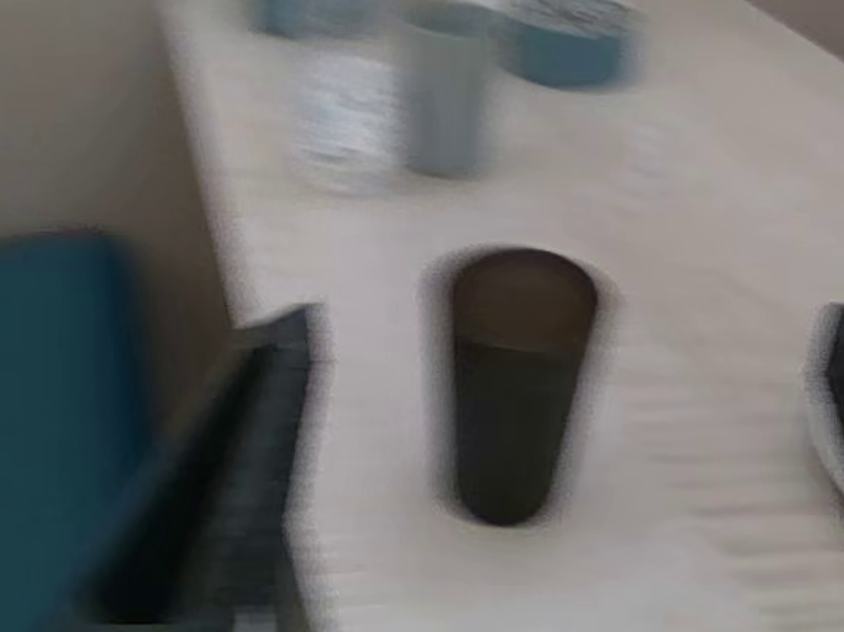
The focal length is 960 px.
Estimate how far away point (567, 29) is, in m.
0.86
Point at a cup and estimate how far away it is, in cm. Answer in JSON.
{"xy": [516, 384], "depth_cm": 39.8}
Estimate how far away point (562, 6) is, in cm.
92.0
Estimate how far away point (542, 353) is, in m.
0.39
